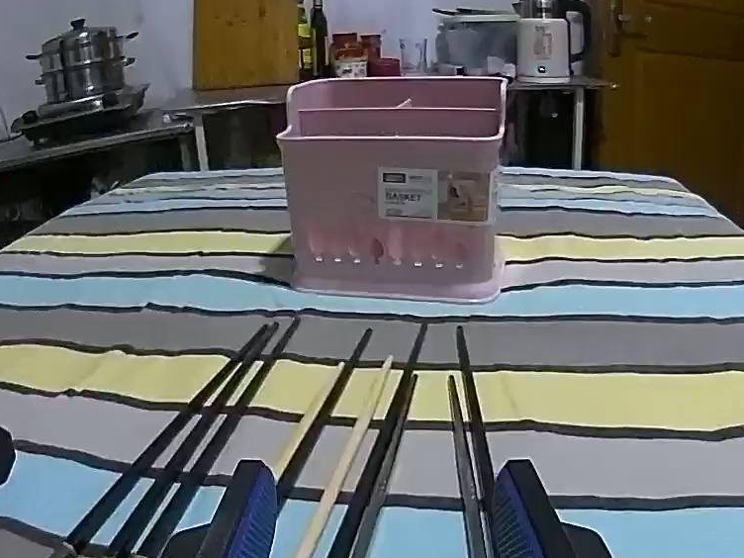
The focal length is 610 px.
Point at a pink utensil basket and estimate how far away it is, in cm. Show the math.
Position in the image: (392, 162)
Edge pixels: (286, 184), (495, 190)
Size in the image = √((495 − 286)² + (190 − 184)²) = 209 px
True size ≈ 13.7 cm
Depth = focal length × true size / size in the image = 610 × 13.7 / 209 = 40.0 cm
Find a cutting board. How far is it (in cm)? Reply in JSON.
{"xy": [243, 33], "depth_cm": 162.7}
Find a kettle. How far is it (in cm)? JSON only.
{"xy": [551, 46], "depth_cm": 142.0}
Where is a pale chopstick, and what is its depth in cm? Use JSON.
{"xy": [321, 519], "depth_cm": 23.7}
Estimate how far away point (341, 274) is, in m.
0.416
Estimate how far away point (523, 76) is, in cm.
148.0
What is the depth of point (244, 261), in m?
0.477
